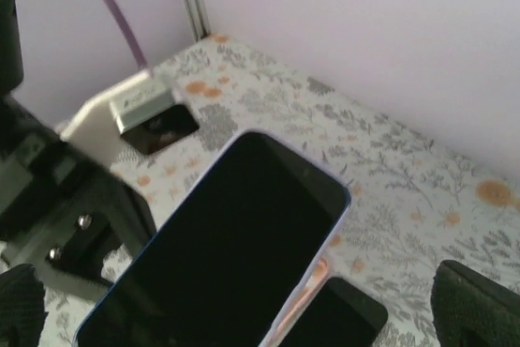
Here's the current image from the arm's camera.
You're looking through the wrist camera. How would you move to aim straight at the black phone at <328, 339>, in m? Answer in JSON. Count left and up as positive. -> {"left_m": -0.089, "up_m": -0.278}
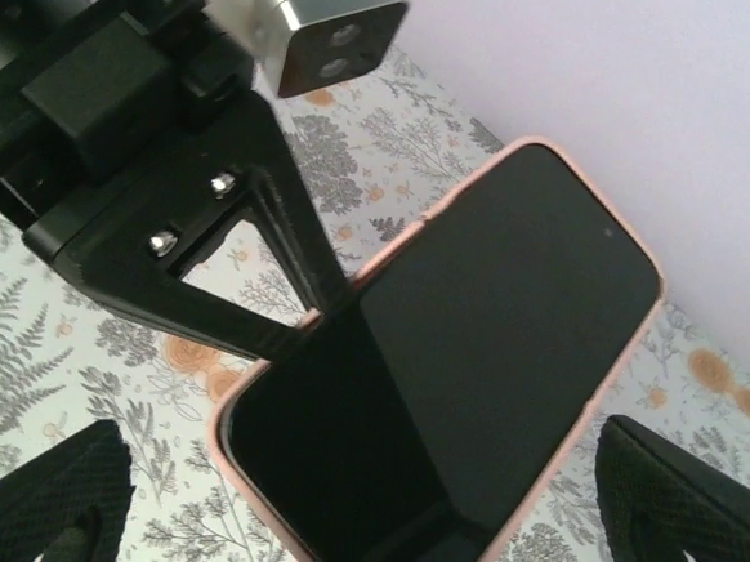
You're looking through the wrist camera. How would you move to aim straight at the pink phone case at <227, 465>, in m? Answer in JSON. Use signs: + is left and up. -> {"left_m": 0.032, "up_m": -0.026}
